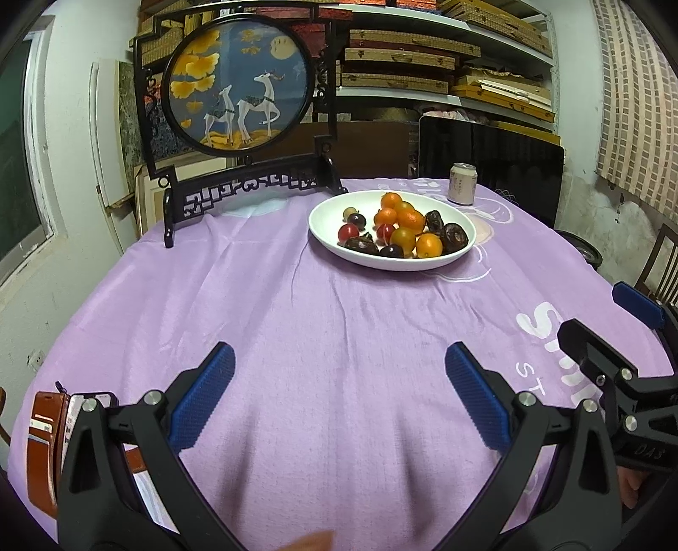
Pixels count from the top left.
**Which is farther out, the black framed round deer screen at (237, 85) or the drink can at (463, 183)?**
the drink can

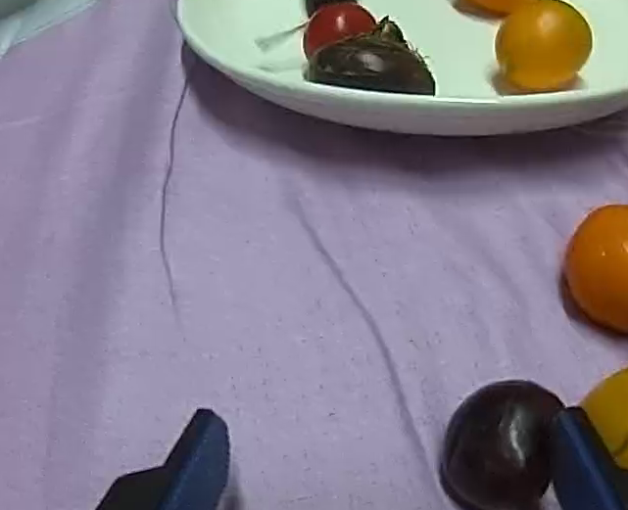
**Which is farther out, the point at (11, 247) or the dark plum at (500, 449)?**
the point at (11, 247)

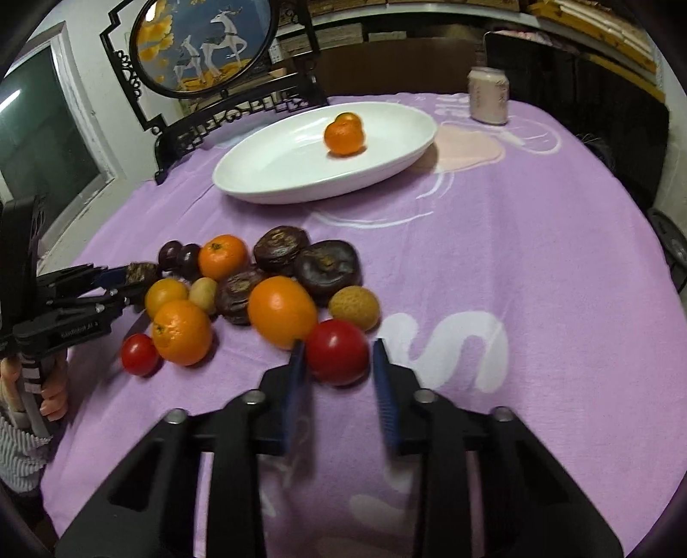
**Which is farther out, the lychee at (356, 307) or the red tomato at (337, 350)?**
the lychee

